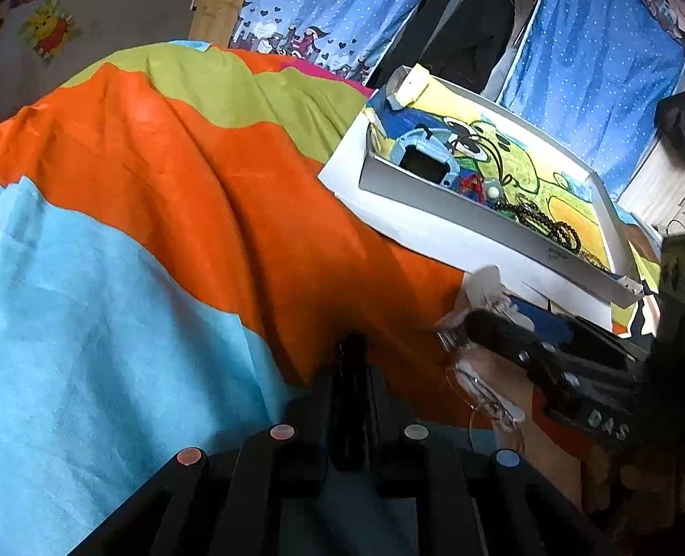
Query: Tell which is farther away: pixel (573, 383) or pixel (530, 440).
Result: pixel (530, 440)
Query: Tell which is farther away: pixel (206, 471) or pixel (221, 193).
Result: pixel (221, 193)
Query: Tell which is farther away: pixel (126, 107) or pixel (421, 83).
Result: pixel (421, 83)
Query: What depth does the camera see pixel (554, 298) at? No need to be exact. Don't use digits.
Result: two hundred thirty-seven millimetres
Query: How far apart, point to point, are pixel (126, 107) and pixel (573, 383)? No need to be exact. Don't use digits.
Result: three hundred forty-nine millimetres
